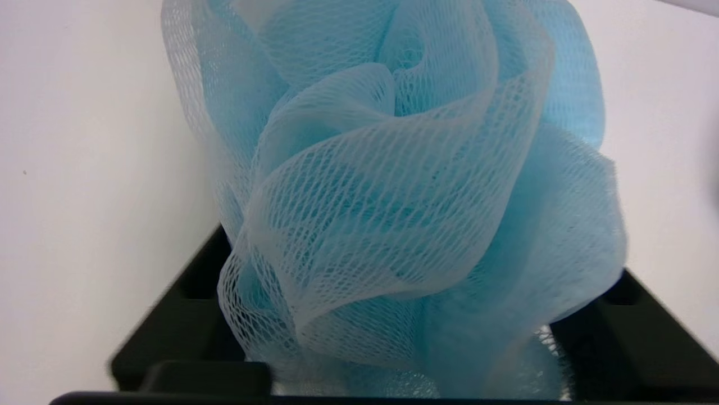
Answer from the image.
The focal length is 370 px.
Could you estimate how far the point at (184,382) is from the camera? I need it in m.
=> Somewhere near 0.06 meters.
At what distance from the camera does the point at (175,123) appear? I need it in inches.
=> It's roughly 7 inches from the lens.
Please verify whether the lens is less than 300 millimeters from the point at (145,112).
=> Yes
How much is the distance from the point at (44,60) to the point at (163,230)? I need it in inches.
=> Approximately 4 inches.
